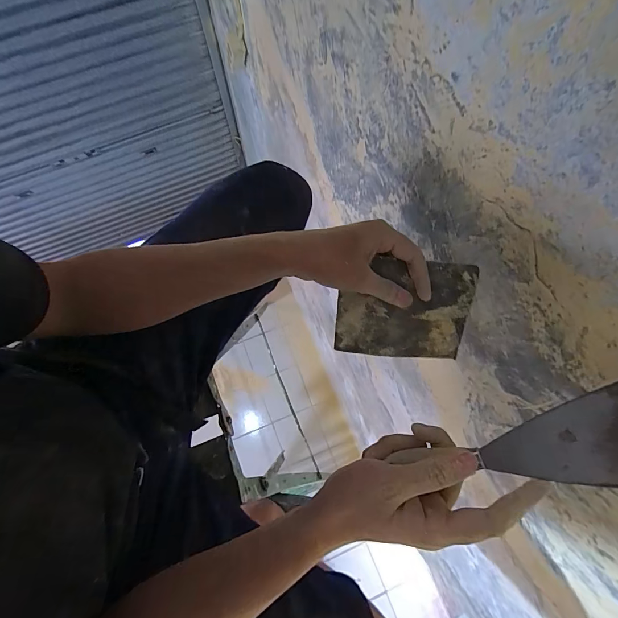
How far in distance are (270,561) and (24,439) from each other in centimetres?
22.6

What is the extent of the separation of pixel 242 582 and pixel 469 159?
1.438 ft

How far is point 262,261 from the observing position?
0.331 metres

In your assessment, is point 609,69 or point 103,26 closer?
point 609,69

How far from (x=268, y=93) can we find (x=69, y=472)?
105.2 cm

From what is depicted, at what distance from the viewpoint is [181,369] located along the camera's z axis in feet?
1.436

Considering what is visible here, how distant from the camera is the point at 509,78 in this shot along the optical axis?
0.830ft

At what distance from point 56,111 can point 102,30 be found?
427 millimetres

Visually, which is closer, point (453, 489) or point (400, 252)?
point (453, 489)

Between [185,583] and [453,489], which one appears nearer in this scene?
[453,489]

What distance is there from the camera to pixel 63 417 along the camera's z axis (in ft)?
0.998

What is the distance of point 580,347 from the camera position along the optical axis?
0.285 m

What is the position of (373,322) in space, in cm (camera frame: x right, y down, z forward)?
(7.1, 1.5, 37.7)

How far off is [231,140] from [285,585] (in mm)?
2173

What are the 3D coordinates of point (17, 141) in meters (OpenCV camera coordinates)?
(-1.320, -0.757, 1.553)

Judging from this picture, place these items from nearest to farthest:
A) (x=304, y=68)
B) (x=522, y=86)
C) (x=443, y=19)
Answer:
1. (x=522, y=86)
2. (x=443, y=19)
3. (x=304, y=68)

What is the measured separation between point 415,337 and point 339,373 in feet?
4.622

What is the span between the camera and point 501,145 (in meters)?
0.281

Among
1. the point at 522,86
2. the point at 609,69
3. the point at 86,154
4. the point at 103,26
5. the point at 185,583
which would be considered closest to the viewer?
the point at 609,69

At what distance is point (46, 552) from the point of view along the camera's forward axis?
259 millimetres

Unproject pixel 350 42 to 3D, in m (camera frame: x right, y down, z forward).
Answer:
(0.055, -0.352, 0.453)

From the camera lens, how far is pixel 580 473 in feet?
0.773

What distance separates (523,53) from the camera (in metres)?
0.236
